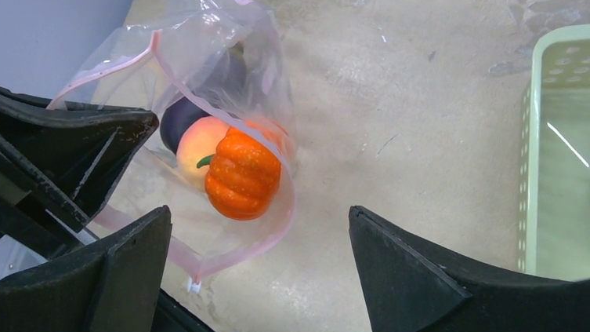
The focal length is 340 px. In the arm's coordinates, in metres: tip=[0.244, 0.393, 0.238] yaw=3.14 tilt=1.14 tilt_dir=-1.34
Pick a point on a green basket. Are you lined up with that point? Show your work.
Green basket: pixel (554, 180)
Where the gripper would land if lowered vertically: (363, 240)
Offset right in the picture ≈ 0.160 m
Offset up in the picture ≈ 0.043 m
Picture right, in the arm's axes = (cos(yaw), sin(yaw)) = (cos(3.14), sin(3.14)) = (-1.000, 0.002)
Picture up, in the arm's axes = (-sin(yaw), cos(yaw)) = (-0.002, -1.000)
Move = offset right * picture right + offset up * picture up = 0.160 * (-1.000, 0.002) + 0.043 * (-0.002, -1.000) = (-0.160, -0.043) m
Goal = tip + move = (0.244, 0.393) + (-0.160, -0.043) = (0.084, 0.350) m
Distance to move = sqrt((-0.160)^2 + (-0.043)^2) = 0.166 m
Lined up (within 0.02 m)? 0.166 >= 0.02, so no
